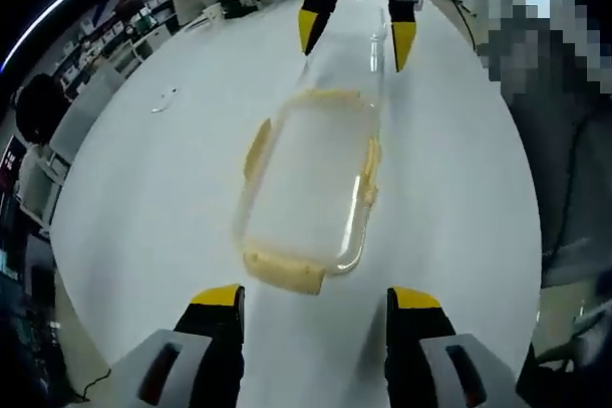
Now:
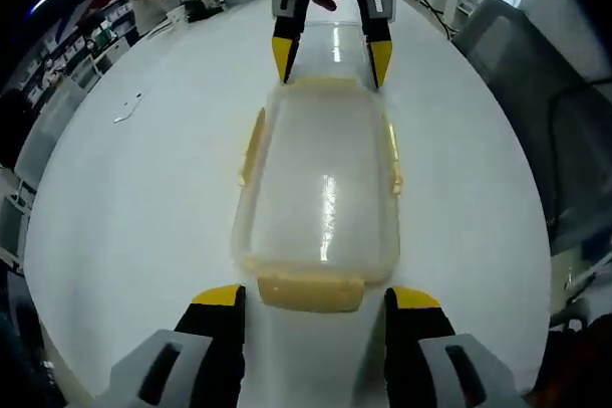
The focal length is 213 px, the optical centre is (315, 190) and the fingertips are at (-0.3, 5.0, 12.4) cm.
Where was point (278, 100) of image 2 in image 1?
[288, 109]
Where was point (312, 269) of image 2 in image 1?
[288, 254]
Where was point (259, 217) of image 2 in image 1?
[254, 210]
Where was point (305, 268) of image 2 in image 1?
[282, 253]
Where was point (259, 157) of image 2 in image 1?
[263, 160]
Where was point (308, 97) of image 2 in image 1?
[314, 108]
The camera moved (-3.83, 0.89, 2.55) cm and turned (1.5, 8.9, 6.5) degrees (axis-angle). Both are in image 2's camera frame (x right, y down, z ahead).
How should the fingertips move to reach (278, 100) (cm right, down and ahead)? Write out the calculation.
In image 1: (288, 109)
Lens distortion: small
Corrected for the turn = (288, 109) rotated by (-1.5, -8.9, -6.5) degrees = (245, 118)
Disparity in x = 245 - 278 = -33 px
Pixels from centre = 245 - 315 = -70 px
Depth = (focal length * move right - pixels from centre * move ahead) / disparity = (213 * (-3.83) - (-70) * 2.55) / (-33) = (-815.79 - (-178.5)) / (-33) = -637.29 / (-33) = 19.3 cm
Right of the camera ~ -3.7 cm
Down from the camera ~ -8.8 cm
From the fingertips = (right, down, depth) - fingertips = (-3.7, -8.8, 19.3) - (-0.3, 5.0, 12.4) = (-3.4, -13.8, 6.9) cm
Would the fingertips close on that exact spot? no
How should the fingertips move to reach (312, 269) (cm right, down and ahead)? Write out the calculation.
In image 1: (288, 254)
Lens distortion: small
Corrected for the turn = (288, 254) rotated by (-1.5, -8.9, -6.5) degrees = (261, 267)
Disparity in x = 261 - 312 = -51 px
Pixels from centre = 261 - 315 = -54 px
Depth = (focal length * move right - pixels from centre * move ahead) / disparity = (213 * (-3.83) - (-54) * 2.55) / (-51) = (-815.79 - (-137.7)) / (-51) = -678.09 / (-51) = 13.3 cm
Right of the camera ~ -0.2 cm
Down from the camera ~ 5.2 cm
From the fingertips = (right, down, depth) - fingertips = (-0.2, 5.2, 13.3) - (-0.3, 5.0, 12.4) = (0.1, 0.2, 0.9) cm
Would the fingertips close on that exact spot? maybe
